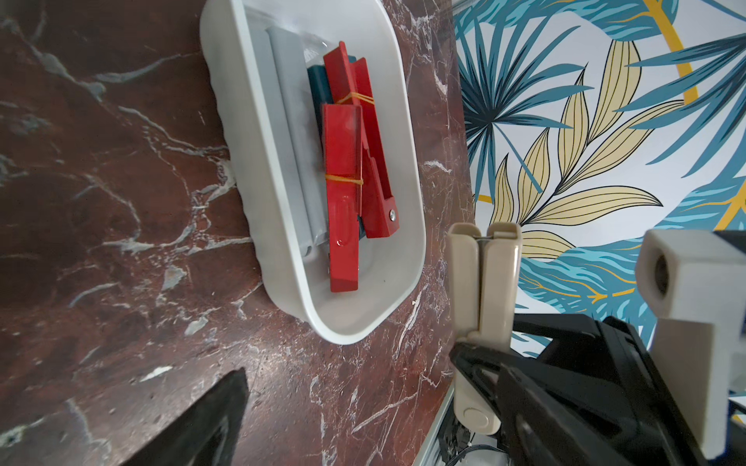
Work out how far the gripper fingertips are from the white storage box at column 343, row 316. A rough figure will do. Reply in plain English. Around 4 inches, I'd say.
